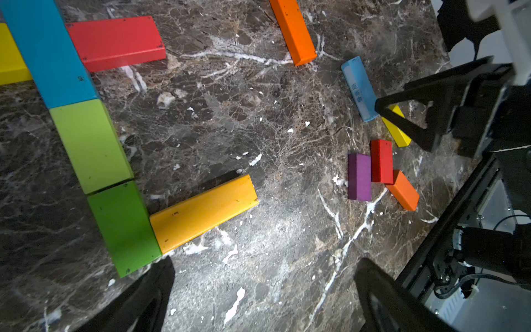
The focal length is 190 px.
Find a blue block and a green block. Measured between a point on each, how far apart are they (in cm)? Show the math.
Blue block: pixel (354, 73), depth ≈ 26.5 cm
Green block: pixel (117, 204), depth ≈ 13.7 cm
Gap in the image plane ≈ 28.1 cm
Depth gap = 26.5 - 13.7 = 12.8 cm
Distance = √(gap in the image plane² + depth gap²) = √(28.1² + 12.8²) = 30.9 cm
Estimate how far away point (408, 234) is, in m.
0.302
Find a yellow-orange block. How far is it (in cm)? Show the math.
Pixel: (194, 216)
Opposite edges: (197, 195), (212, 228)
Apparent size = √((212 - 197)² + (228 - 195)²) = 36 px
True size ≈ 3.0 cm
Distance = focal length × true size / apparent size = 190 × 3.0 / 36 = 15.8 cm
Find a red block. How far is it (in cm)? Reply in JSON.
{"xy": [115, 43], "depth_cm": 14.7}
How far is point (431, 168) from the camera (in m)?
0.352
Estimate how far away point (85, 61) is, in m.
0.138
